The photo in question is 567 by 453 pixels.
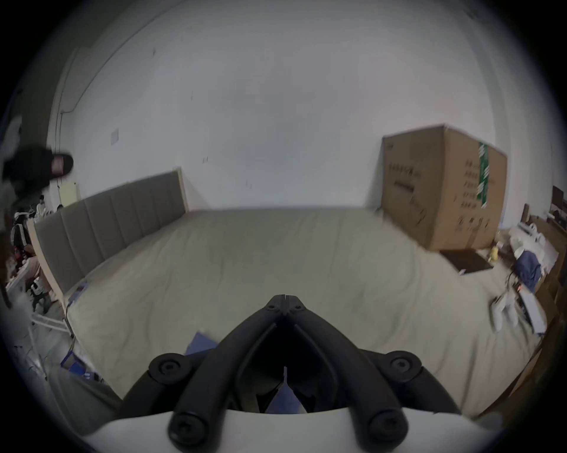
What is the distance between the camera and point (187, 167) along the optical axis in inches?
44.82

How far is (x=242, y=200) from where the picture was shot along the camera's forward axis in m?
1.186

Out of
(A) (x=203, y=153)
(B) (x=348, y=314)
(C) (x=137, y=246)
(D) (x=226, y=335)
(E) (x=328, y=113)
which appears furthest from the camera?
(A) (x=203, y=153)

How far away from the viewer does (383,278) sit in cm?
40.6

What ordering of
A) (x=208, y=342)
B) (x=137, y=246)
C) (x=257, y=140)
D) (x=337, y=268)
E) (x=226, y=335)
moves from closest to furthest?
(x=208, y=342) → (x=226, y=335) → (x=337, y=268) → (x=137, y=246) → (x=257, y=140)

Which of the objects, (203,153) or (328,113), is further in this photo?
(203,153)

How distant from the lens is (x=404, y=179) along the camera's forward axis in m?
0.681

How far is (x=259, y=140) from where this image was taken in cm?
100.7

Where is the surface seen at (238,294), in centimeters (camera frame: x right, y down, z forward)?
(-11.4, 17.3, 39.7)

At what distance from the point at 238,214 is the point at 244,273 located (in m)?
0.637

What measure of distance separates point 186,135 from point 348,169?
4.001 feet

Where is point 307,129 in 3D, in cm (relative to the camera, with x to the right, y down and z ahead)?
(15.1, -61.8, 93.9)

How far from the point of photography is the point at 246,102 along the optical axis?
0.908 metres

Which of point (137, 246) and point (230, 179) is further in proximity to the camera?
point (230, 179)

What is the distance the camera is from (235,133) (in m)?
1.004

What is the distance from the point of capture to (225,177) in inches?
44.64

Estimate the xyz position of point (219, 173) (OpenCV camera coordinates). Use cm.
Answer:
(-46.6, -39.1, 112.8)

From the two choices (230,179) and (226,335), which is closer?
(226,335)

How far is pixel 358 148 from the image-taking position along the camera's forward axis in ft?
3.075

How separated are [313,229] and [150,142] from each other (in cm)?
158.1

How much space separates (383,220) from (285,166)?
687 mm

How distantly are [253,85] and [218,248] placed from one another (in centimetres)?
105.7

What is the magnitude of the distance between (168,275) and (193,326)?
0.849 ft
